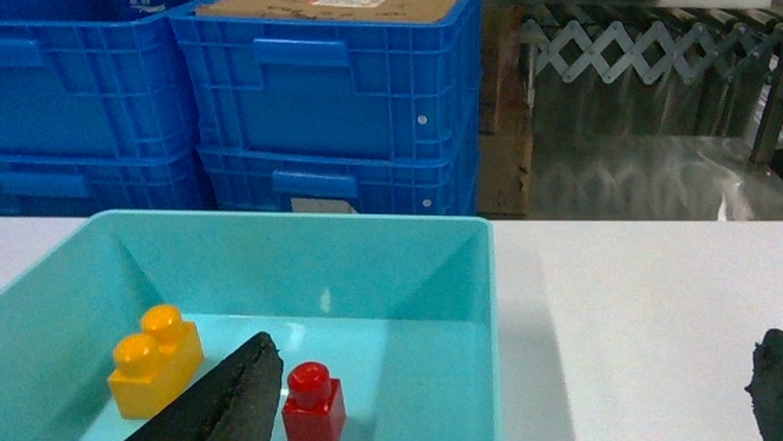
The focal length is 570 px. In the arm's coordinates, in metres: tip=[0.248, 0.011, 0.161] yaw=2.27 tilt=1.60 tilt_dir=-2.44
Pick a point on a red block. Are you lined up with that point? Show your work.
Red block: at (313, 409)
Spot straight below the gripper: below the image
Gap right in the image ≈ -0.100 m
Gap up in the image ≈ 0.170 m
Image right, in the arm's axes = (cos(yaw), sin(yaw)) = (cos(2.27), sin(2.27)) = (-0.644, 0.765)
Image up, in the arm's axes = (-sin(yaw), cos(yaw)) = (-0.765, -0.644)
Move = gap right · image right + gap up · image up = -0.100 · (-0.644, 0.765) + 0.170 · (-0.765, -0.644) = (-0.066, -0.186) m
Goal = tip + move = (0.248, 0.011) + (-0.066, -0.186) = (0.182, -0.175) m
Length of the move = √((-0.066)² + (-0.186)²) = 0.197 m
Lined up (within 0.02 m)? 0.197 ≥ 0.02, so no
